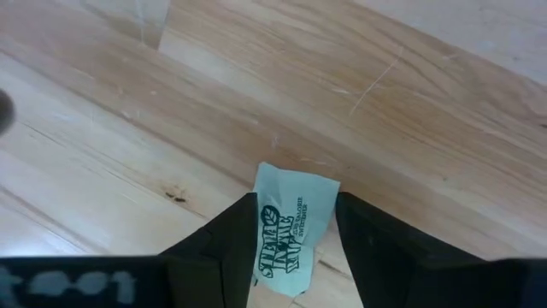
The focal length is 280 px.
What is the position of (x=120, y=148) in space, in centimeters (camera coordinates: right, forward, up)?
(-6.2, 11.0, 0.3)

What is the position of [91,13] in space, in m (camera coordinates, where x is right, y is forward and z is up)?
(-0.068, 0.101, 0.053)

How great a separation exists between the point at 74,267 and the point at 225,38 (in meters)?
0.08

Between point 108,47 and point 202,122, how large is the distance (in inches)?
1.84

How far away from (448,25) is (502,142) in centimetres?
3.6

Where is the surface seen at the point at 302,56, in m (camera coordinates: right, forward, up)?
(0.008, 0.086, 0.031)

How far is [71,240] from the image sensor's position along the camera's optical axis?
133mm

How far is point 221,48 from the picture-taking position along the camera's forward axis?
9.2 centimetres

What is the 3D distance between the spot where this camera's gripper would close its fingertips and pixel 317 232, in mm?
14

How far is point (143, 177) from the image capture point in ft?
0.36

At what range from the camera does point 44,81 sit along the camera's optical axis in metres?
0.11

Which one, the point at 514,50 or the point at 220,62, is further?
the point at 220,62

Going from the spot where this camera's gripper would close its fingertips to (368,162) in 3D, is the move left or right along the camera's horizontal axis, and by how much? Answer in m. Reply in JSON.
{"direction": "right", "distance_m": 0.020}

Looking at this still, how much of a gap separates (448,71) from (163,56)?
9.1 cm

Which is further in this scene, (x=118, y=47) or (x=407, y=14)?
(x=118, y=47)

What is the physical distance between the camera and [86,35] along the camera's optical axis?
0.10 meters

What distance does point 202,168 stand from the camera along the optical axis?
0.10 m

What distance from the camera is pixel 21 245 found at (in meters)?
0.14

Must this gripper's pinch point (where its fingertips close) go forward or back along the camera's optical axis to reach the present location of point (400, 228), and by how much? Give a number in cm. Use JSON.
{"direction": "back", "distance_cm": 3.6}

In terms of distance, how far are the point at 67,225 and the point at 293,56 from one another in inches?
5.17

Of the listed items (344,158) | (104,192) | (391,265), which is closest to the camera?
(391,265)

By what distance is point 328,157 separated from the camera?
0.09 m

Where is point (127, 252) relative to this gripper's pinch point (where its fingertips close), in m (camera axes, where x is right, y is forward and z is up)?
(-0.077, 0.015, -0.025)

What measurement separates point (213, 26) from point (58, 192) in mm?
106

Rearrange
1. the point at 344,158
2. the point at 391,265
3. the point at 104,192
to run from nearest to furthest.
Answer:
the point at 391,265
the point at 344,158
the point at 104,192

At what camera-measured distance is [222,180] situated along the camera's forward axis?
0.335ft

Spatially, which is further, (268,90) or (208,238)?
(268,90)
